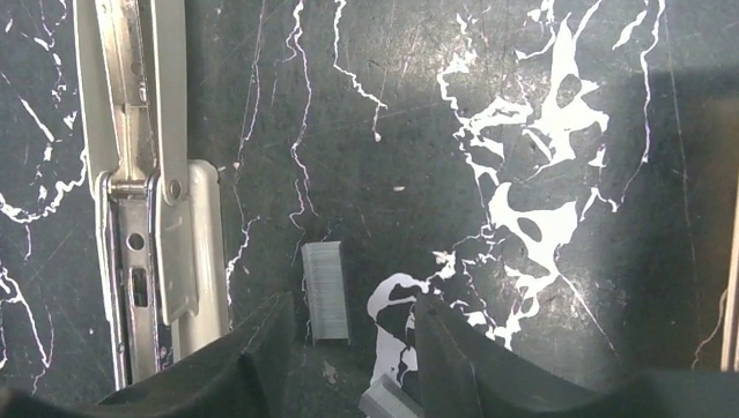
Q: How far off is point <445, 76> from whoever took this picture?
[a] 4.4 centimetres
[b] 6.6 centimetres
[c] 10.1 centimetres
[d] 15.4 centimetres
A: [d]
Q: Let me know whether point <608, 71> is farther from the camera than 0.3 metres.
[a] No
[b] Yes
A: [a]
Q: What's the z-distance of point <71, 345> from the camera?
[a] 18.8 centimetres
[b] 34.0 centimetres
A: [a]
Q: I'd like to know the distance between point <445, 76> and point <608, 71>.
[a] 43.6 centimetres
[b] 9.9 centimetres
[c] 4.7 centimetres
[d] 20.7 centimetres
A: [c]
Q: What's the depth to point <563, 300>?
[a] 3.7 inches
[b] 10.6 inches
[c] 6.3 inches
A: [c]
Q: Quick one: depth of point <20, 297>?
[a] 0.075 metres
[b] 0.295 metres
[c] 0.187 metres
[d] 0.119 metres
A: [c]
